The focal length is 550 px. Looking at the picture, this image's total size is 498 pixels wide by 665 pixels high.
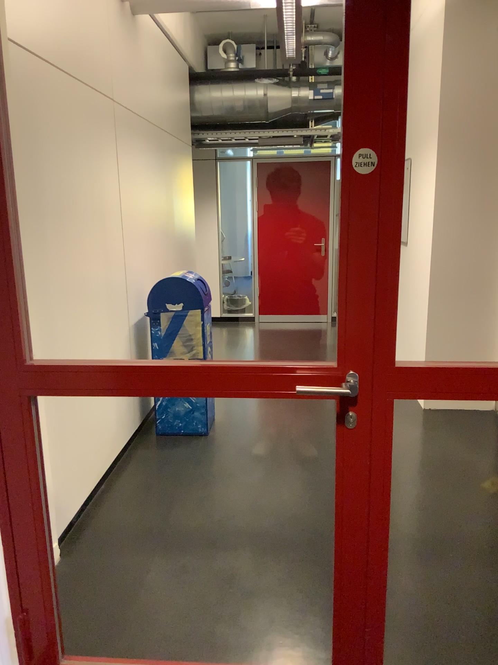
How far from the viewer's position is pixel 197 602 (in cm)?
216

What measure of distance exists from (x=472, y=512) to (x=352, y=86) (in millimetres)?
2256

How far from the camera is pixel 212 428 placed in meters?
3.88

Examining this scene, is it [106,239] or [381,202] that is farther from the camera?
[106,239]

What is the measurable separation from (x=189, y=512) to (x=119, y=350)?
113cm

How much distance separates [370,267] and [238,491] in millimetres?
1971

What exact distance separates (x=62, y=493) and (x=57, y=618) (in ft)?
2.51

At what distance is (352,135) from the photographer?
1.35 metres

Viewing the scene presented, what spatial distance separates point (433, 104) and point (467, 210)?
2.83 feet

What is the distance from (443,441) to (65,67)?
302 centimetres

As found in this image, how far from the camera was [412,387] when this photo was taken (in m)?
1.46

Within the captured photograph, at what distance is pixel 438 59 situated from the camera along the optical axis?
3920 mm

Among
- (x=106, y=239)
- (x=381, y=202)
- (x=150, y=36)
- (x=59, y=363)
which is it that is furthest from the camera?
(x=150, y=36)

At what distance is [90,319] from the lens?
2.90m

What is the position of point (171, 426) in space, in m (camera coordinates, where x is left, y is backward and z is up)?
(0.54, -3.76, -0.65)

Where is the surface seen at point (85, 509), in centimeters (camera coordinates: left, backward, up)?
(85, -286, -92)

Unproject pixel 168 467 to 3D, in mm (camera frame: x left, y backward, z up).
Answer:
(491, -3322, -824)

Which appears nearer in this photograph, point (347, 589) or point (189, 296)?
point (347, 589)

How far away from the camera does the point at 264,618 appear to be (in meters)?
2.08

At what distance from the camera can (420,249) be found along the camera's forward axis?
4375mm

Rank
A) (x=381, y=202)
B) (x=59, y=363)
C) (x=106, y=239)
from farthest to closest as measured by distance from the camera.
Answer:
(x=106, y=239), (x=59, y=363), (x=381, y=202)

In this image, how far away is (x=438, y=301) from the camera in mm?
4109

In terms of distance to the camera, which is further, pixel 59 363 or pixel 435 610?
pixel 435 610
